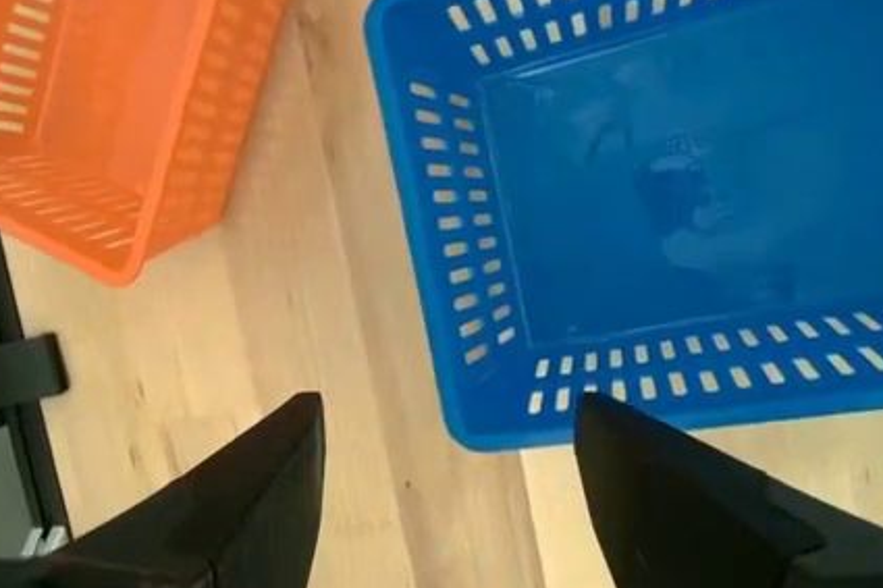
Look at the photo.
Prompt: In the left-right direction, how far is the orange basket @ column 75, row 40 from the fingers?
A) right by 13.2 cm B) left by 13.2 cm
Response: B

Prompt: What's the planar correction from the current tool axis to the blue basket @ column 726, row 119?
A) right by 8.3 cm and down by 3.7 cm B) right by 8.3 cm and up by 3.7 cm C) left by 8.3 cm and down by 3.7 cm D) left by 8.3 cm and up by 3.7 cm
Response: B

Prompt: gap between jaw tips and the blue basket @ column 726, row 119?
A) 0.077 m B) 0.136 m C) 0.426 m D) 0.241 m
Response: B

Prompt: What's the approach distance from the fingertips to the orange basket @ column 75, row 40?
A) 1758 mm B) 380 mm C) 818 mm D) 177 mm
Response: D

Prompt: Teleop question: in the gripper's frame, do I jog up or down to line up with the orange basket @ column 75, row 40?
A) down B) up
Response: B

